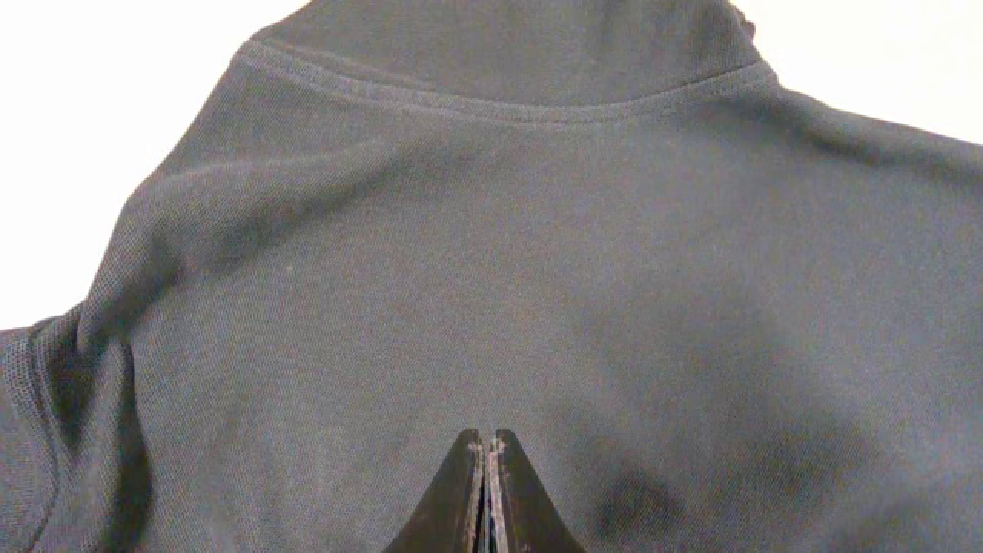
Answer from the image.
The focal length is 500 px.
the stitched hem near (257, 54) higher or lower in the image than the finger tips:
higher
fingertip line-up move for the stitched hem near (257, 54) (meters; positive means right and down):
-0.088, -0.066
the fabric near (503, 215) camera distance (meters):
0.185
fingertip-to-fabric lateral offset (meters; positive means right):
0.005
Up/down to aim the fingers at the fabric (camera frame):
up
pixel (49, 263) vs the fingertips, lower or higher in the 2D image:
higher
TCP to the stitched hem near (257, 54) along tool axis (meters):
0.133
